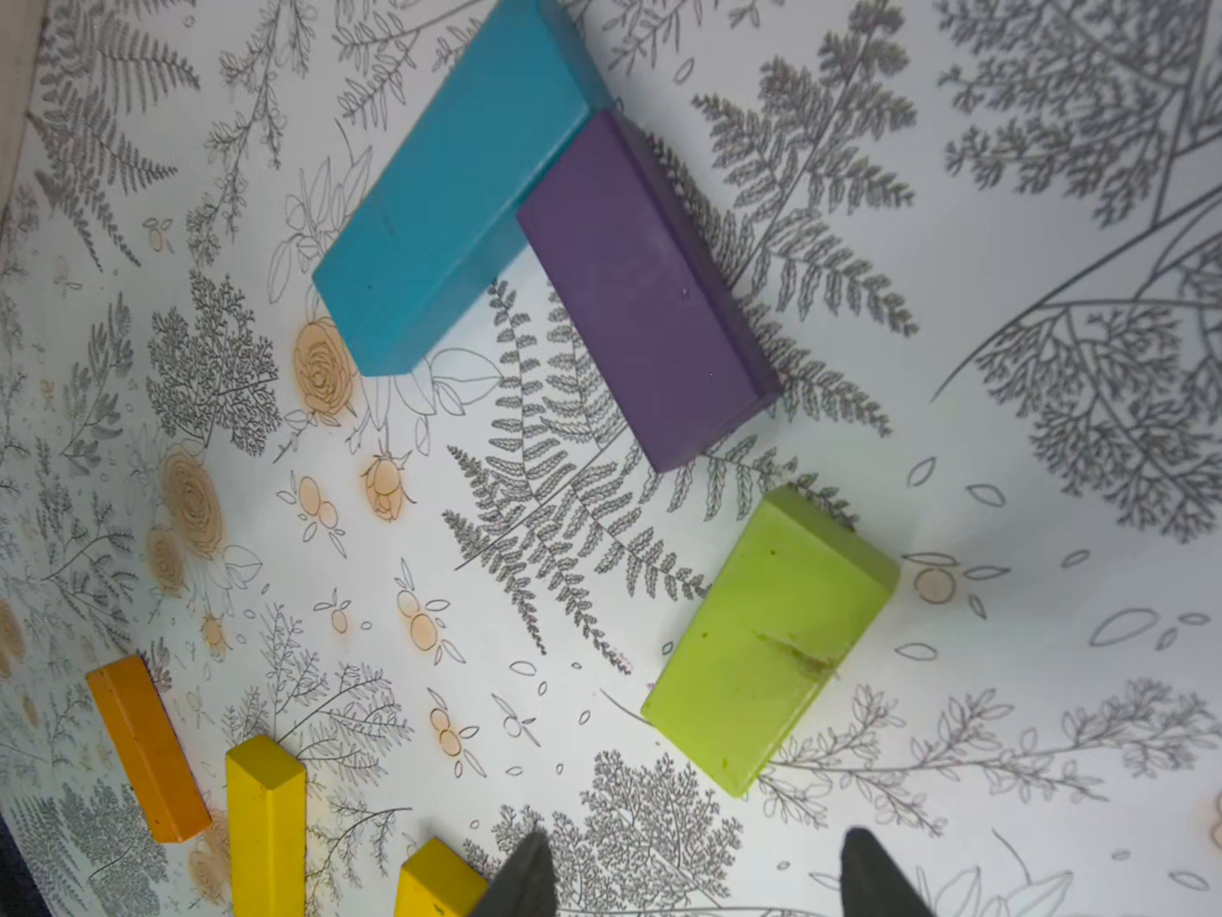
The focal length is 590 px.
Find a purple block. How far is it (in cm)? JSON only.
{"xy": [640, 291], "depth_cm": 11.5}
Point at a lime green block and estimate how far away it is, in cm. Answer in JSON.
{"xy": [769, 636], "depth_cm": 12.2}
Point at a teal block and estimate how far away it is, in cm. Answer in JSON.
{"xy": [459, 199], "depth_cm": 13.0}
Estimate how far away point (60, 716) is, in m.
0.352
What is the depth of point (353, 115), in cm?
15.6
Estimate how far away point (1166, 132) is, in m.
0.089
